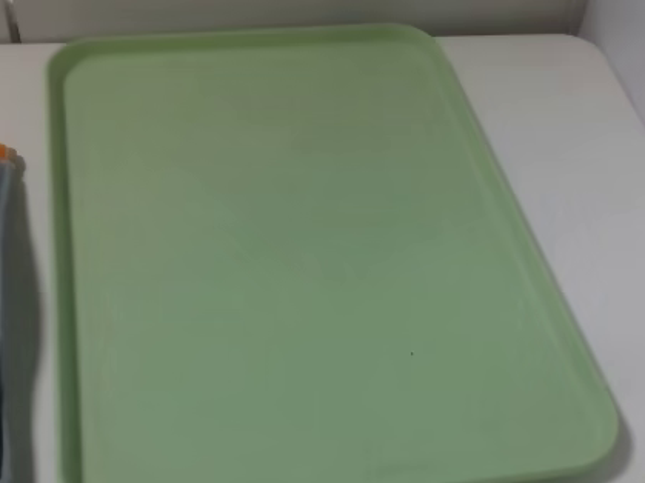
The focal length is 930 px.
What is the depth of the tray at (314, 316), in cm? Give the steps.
True size ≈ 26.8 cm
Edges: (58, 291), (540, 257)
Size in the image = √((540 - 58)² + (291 - 257)²) = 483 px
Depth = focal length · true size / size in the image = 930 · 26.8 / 483 = 51.6 cm
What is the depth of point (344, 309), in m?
0.51
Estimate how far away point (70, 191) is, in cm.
54.7
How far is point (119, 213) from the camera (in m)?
0.54
